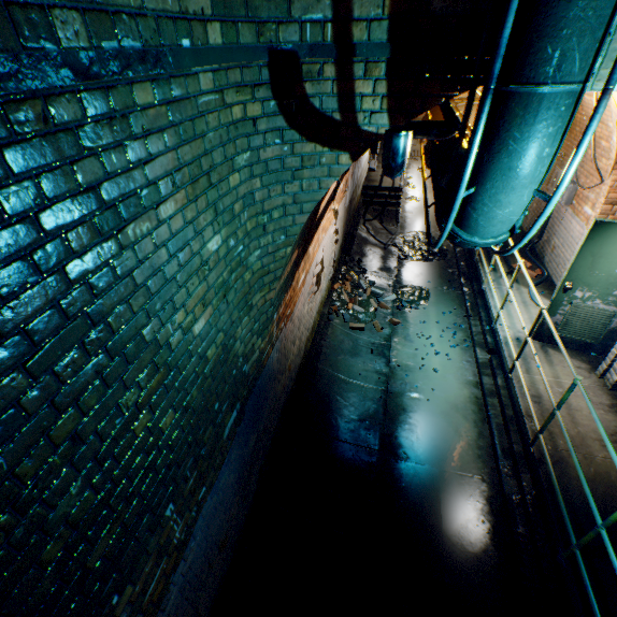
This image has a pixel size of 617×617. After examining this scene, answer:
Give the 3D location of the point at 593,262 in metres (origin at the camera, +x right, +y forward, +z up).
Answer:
(3.96, 4.90, 0.63)

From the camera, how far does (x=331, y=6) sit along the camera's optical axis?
216 centimetres

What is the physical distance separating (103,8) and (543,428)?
5154 mm

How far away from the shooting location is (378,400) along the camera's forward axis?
234 inches

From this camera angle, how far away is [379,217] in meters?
11.9

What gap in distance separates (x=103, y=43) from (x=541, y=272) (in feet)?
28.0

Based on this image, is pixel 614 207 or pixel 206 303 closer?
pixel 206 303

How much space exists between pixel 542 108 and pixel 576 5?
37 centimetres

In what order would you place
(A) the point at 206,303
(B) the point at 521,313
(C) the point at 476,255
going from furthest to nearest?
(C) the point at 476,255
(B) the point at 521,313
(A) the point at 206,303

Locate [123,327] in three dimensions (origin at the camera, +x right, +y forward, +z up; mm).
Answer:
(-807, 1473, -83)

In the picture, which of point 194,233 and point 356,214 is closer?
point 194,233

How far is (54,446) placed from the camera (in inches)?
47.1

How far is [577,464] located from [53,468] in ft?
14.0

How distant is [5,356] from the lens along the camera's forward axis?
1002mm

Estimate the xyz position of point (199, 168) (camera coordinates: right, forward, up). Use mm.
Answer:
(-608, 1922, 775)

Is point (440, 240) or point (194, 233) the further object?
point (440, 240)

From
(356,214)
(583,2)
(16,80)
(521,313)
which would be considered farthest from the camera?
(356,214)

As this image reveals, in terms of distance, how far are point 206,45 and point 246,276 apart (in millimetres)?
1444

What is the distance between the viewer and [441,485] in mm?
4903

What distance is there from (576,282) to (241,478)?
210 inches

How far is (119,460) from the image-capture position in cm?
155

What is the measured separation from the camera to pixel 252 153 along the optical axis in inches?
95.0

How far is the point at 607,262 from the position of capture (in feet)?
15.9
